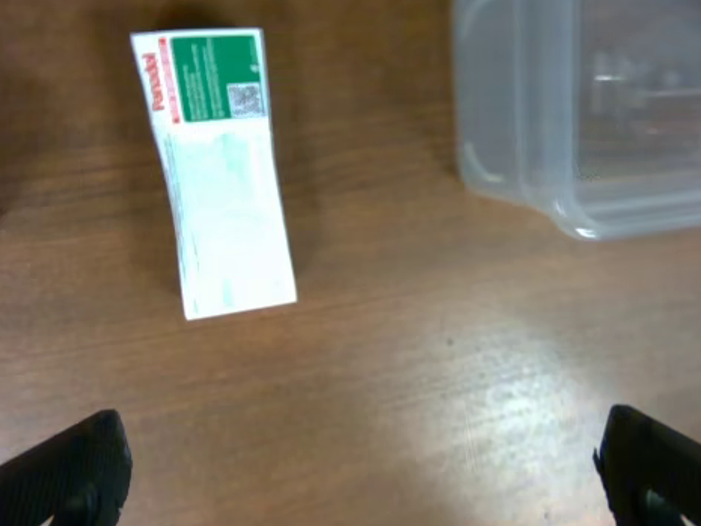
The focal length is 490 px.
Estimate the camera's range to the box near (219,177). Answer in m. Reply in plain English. In camera coordinates, the box near (219,177) has a depth of 0.209 m.
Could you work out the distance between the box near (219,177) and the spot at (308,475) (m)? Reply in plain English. The vector from the box near (219,177) to the spot at (308,475) has a length of 0.180 m.
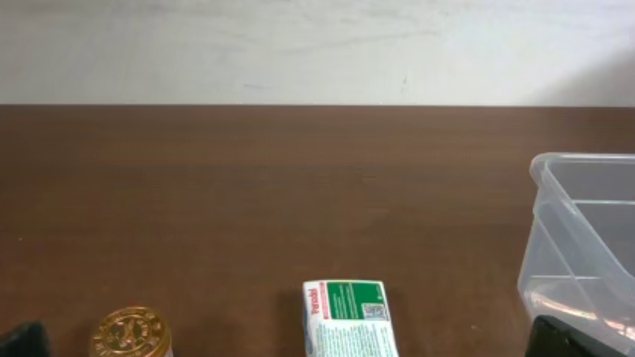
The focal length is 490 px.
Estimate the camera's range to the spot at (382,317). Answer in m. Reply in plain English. In camera coordinates, the spot at (382,317) has a depth of 0.288 m.
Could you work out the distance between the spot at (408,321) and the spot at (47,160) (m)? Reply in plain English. The vector from the spot at (408,321) to the spot at (47,160) has a length of 0.397 m.
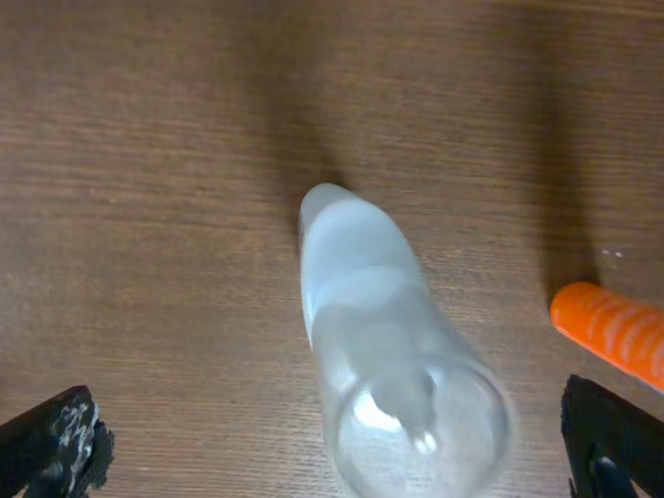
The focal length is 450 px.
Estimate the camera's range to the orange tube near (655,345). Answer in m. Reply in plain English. In camera coordinates, the orange tube near (655,345) has a depth of 0.162 m.
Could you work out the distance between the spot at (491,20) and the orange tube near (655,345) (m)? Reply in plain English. The vector from the spot at (491,20) to the orange tube near (655,345) has a length of 0.142 m.
